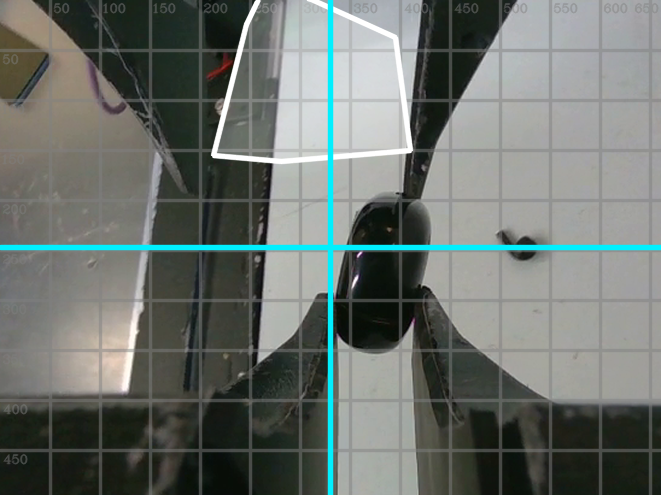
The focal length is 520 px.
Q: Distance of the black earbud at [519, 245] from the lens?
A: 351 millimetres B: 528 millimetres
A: A
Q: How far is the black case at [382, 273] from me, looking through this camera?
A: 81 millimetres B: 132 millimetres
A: B
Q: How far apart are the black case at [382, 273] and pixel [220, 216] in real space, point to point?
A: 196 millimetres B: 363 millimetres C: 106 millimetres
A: B
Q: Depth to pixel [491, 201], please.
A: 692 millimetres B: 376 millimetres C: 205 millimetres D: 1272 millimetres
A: B
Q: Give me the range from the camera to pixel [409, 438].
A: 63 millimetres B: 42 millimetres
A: A
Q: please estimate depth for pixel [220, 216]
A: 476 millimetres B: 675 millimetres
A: A
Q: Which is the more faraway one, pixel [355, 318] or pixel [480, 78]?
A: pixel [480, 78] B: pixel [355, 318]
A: A
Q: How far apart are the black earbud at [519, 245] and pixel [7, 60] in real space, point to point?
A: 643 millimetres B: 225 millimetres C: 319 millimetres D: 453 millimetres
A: A
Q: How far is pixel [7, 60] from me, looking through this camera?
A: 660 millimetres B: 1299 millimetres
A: A
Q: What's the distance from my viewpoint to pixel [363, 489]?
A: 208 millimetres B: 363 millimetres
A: B
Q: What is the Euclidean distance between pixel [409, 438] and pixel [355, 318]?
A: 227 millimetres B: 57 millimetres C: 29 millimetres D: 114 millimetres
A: B
